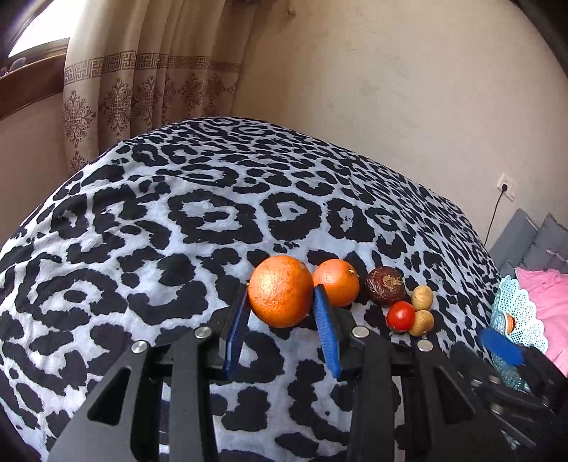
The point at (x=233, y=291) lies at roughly 6.2 inches from the camera.
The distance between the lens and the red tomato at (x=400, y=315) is 6.2 inches.
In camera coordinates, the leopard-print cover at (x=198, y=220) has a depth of 7.8 inches.
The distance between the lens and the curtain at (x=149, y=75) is 15.1 inches.
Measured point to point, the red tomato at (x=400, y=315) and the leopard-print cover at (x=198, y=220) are 8.0 inches apart.
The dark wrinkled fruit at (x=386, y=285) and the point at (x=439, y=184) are 39.5 inches apart.
